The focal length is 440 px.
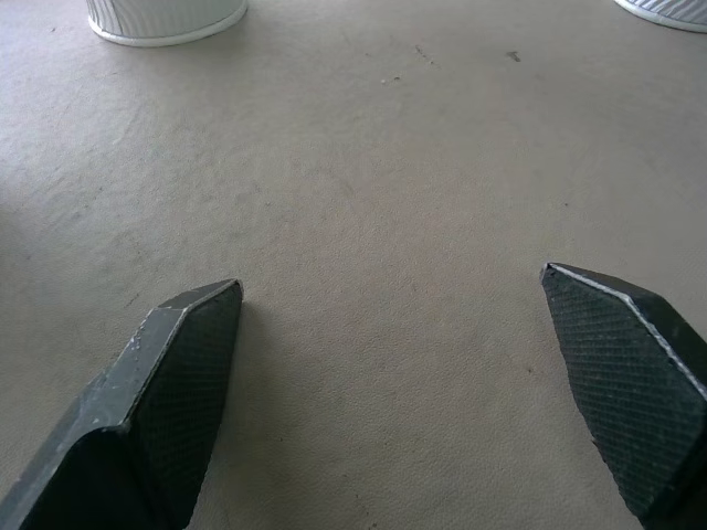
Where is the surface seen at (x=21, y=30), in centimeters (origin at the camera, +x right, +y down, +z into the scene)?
(-13.7, -9.9, 17.4)

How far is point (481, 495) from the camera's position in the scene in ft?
0.27

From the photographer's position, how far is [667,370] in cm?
6.2

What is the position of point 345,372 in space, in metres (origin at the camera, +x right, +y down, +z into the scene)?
(-0.002, 0.022, 0.094)

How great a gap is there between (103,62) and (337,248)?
0.413 ft

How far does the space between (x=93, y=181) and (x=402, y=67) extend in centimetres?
11.3

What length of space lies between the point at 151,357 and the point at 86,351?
0.04 meters

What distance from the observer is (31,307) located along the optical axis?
0.10m

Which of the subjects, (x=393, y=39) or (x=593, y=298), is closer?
(x=593, y=298)

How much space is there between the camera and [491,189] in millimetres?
126

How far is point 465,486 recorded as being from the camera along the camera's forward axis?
0.08 meters

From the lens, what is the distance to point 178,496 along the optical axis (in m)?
0.07

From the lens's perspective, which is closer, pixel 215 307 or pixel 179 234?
pixel 215 307

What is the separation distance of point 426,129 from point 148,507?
0.12m

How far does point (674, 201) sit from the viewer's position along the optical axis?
125 mm

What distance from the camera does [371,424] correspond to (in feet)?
0.29

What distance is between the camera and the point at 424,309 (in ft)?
0.34

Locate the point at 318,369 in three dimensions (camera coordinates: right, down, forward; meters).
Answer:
(-0.008, 0.022, 0.094)

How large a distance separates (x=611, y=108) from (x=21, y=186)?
19.1cm

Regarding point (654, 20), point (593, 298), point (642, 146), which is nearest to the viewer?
point (593, 298)

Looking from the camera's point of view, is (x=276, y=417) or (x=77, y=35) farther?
(x=77, y=35)

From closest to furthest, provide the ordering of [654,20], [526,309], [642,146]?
1. [526,309]
2. [642,146]
3. [654,20]
